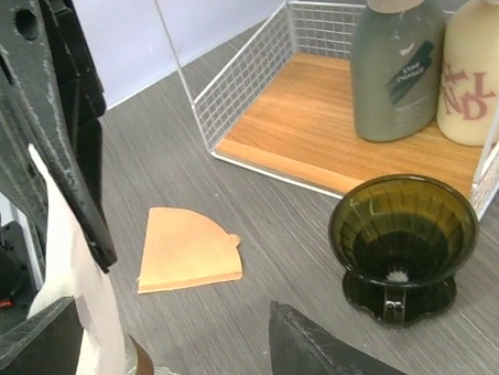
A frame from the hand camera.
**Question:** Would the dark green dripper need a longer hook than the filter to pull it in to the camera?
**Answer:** Yes.

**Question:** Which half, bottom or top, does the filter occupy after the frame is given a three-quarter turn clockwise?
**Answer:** Bottom.

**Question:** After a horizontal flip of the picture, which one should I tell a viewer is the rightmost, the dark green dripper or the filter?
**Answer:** The filter.

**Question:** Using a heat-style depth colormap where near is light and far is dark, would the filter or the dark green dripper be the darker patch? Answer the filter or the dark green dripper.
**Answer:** The dark green dripper.

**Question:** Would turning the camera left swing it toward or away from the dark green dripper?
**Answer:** Away from.

